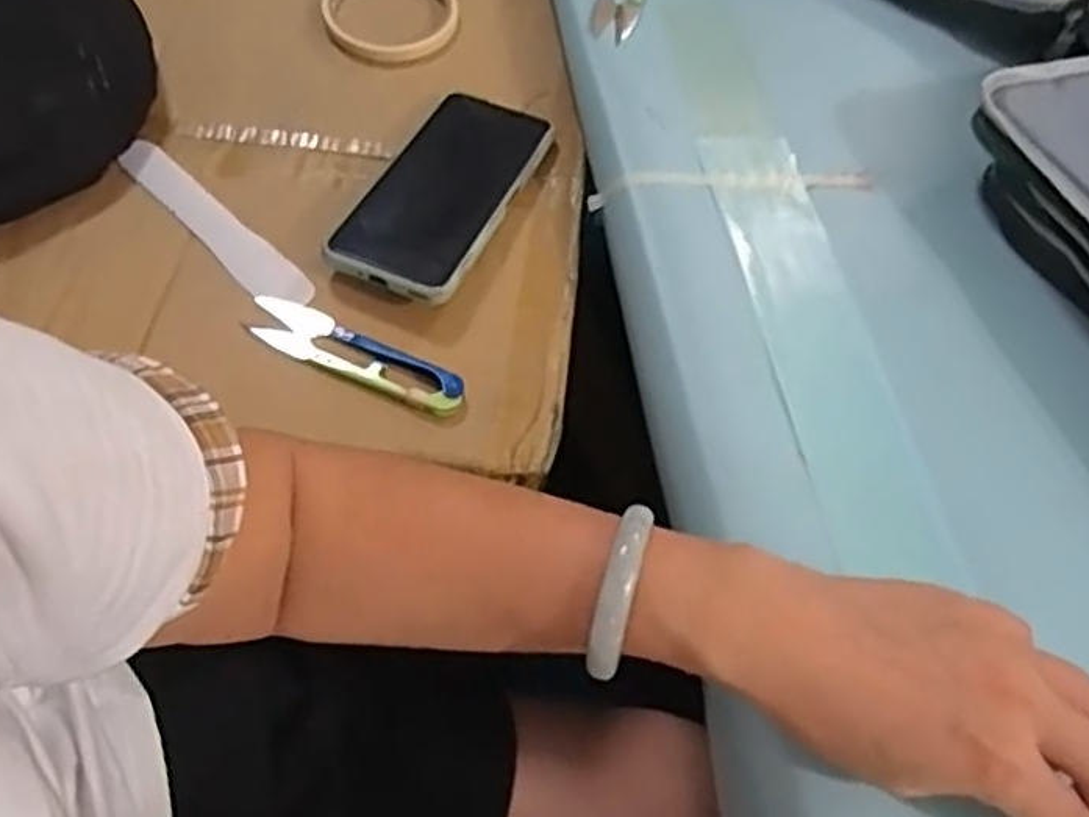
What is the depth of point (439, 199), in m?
0.52
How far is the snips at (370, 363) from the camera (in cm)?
46.6
